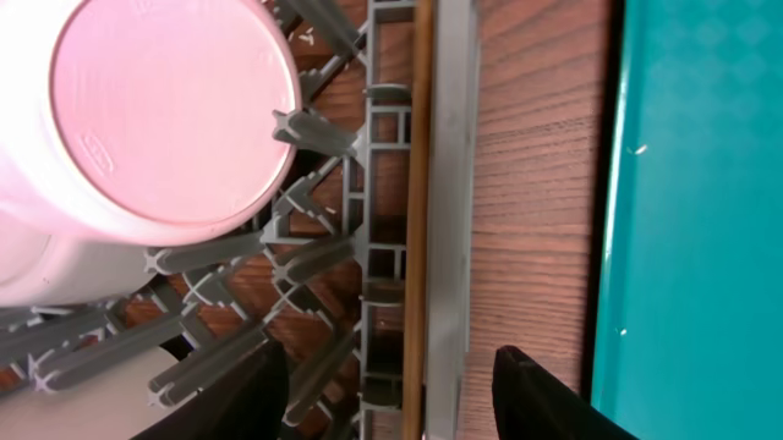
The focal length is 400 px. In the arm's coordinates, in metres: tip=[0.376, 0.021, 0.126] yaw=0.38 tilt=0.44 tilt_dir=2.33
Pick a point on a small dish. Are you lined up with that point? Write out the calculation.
Small dish: at (171, 116)
Where the gripper would land: (429, 269)
Gap right in the picture ≈ -0.075 m
Gap up in the picture ≈ 0.065 m
Picture right, in the arm's axes = (cos(yaw), sin(yaw)) = (cos(0.38), sin(0.38)) = (0.929, 0.371)
Picture up, in the arm's axes = (-sin(yaw), cos(yaw)) = (-0.371, 0.929)
Move = gap right × picture right + gap up × picture up = -0.075 × (0.929, 0.371) + 0.065 × (-0.371, 0.929) = (-0.094, 0.033) m
New position = tip + move = (0.376, 0.021) + (-0.094, 0.033) = (0.282, 0.054) m
Length of the move = √((-0.094)² + 0.033²) = 0.100 m
Lined up (within 0.02 m)? 0.100 ≥ 0.02, so no
